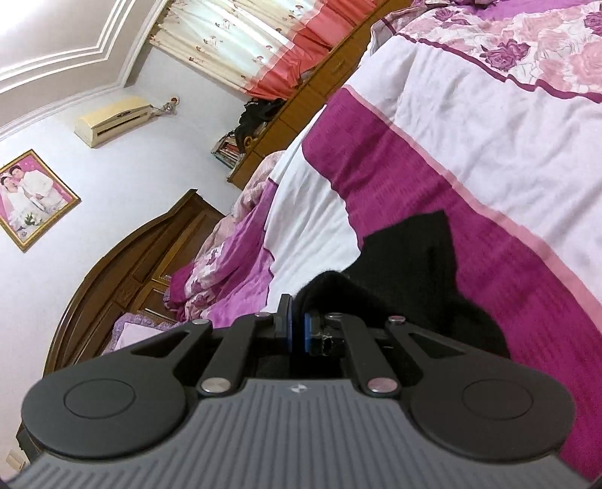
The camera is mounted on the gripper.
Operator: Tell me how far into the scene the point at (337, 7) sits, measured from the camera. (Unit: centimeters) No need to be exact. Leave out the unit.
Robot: 180
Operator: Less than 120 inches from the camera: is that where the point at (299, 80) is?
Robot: yes
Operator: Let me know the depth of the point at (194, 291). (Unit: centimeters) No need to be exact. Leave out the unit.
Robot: 114
